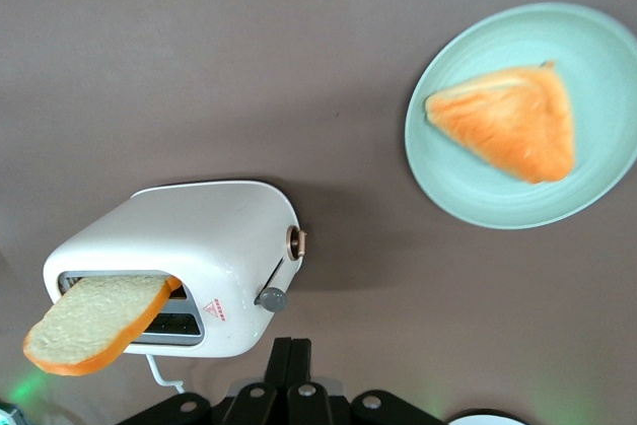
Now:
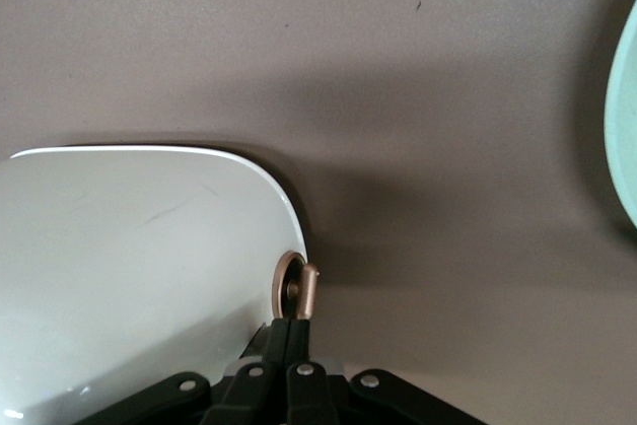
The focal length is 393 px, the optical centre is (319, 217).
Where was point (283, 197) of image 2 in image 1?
[286, 200]
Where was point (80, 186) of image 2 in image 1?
[197, 204]
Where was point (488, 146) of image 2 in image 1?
[374, 169]
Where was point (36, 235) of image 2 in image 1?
[196, 223]
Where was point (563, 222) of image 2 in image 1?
[412, 199]
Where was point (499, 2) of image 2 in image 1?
[367, 113]
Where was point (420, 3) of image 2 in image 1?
[337, 113]
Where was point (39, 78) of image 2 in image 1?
[149, 151]
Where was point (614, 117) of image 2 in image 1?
[412, 156]
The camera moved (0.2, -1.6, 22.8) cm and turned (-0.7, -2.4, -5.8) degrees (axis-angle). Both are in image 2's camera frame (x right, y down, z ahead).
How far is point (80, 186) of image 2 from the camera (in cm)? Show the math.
In image 1: (197, 204)
Lens distortion: small
Without the rotation = (197, 204) rotated by (0.7, 2.4, 5.8) degrees = (217, 188)
Shift in x = 217 - 80 = 137 px
Pixels from centre = 217 - 319 = -102 px
Depth = (focal length * move right - pixels from centre * move ahead) / shift = (393 * 0.2 - (-102) * 22.8) / 137 = (78.6 - (-2325.6)) / 137 = 2404.2 / 137 = 17.5 cm
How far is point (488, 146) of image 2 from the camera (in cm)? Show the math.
In image 1: (374, 169)
Lens distortion: small
Without the rotation = (374, 169) rotated by (0.7, 2.4, 5.8) degrees = (396, 170)
Shift in x = 396 - 488 = -92 px
Pixels from centre = 396 - 319 = 77 px
Depth = (focal length * move right - pixels from centre * move ahead) / shift = (393 * 0.2 - 77 * 22.8) / (-92) = (78.6 - 1755.6) / (-92) = -1677 / (-92) = 18.2 cm
